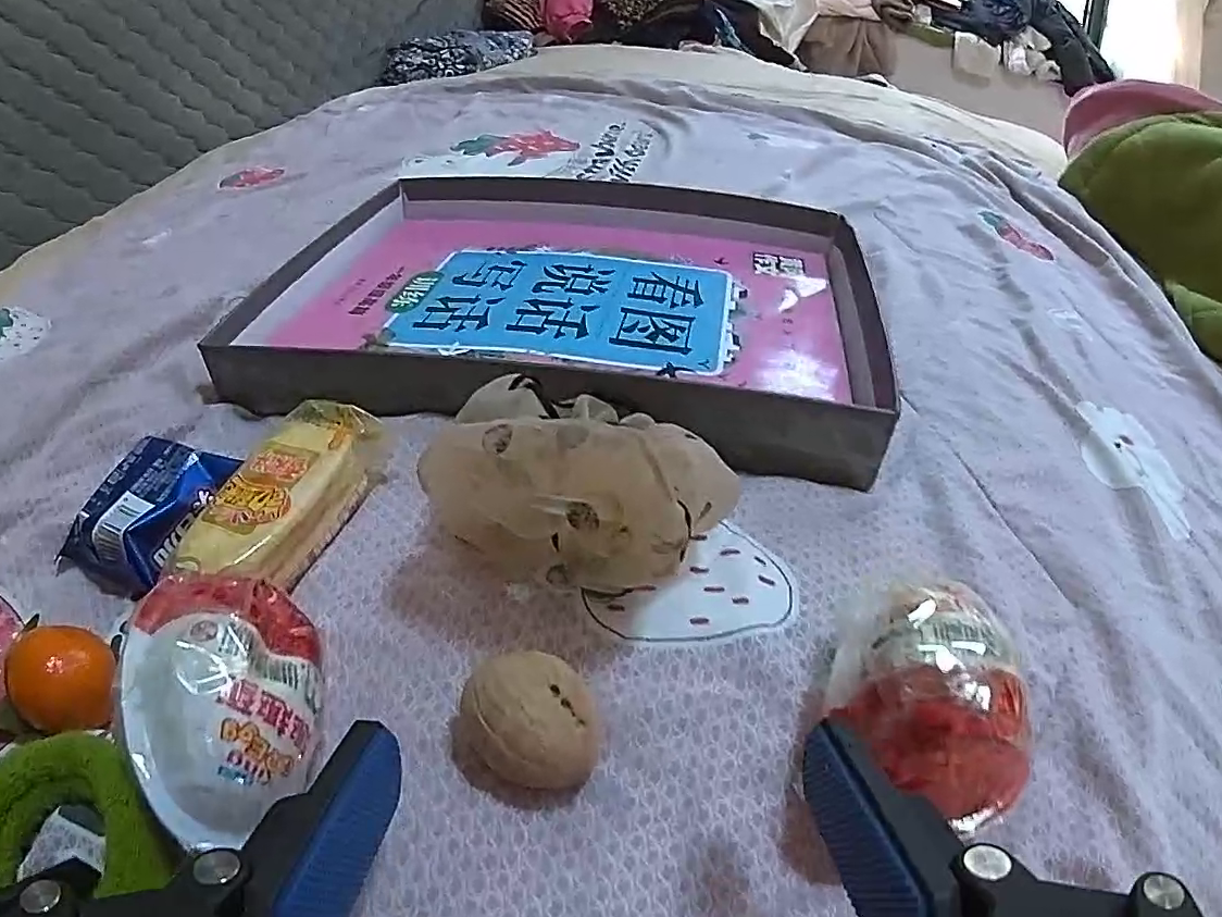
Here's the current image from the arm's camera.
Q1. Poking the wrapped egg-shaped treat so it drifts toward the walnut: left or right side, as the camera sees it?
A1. Right

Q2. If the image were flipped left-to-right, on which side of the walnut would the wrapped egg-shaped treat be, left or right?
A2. Left

